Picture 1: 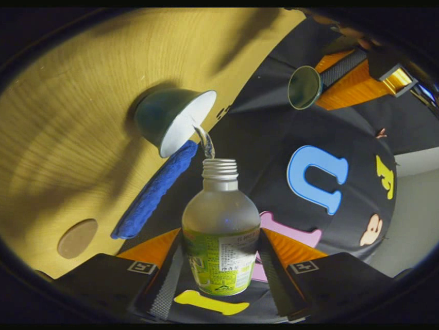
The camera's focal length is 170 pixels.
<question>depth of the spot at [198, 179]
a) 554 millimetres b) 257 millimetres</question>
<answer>a)</answer>
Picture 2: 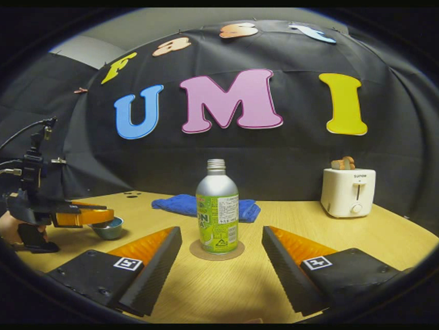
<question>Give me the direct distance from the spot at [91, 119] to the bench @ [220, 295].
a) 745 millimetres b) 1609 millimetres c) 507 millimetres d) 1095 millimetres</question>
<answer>d)</answer>
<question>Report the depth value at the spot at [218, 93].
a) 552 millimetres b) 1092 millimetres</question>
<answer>a)</answer>
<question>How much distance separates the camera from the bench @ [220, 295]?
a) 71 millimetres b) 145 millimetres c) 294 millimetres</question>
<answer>b)</answer>
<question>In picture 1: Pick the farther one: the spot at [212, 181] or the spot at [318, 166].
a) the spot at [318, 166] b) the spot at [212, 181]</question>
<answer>a)</answer>
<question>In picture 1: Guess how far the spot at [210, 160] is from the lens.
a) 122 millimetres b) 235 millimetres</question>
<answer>a)</answer>
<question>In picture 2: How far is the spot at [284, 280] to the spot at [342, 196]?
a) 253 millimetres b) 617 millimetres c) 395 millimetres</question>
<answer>c)</answer>
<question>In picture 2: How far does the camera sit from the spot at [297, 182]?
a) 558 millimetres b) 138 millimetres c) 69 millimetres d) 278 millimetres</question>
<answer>a)</answer>
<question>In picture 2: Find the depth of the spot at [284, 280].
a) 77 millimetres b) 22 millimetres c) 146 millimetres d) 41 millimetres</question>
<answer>a)</answer>
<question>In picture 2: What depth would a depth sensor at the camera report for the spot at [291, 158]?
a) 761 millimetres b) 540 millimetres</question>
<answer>b)</answer>
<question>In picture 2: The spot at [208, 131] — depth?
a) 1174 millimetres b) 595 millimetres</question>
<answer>b)</answer>
